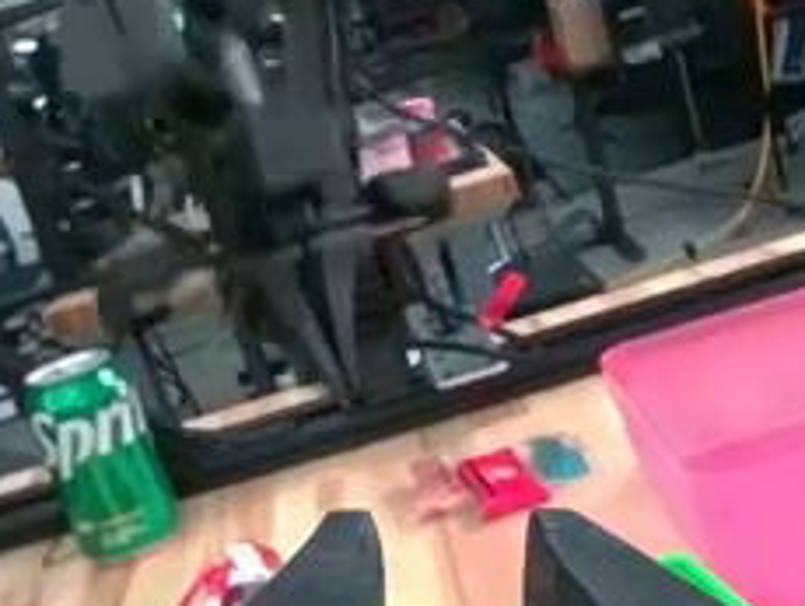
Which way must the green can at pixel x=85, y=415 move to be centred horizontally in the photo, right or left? Right.
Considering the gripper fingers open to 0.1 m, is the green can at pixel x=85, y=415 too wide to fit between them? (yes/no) No.
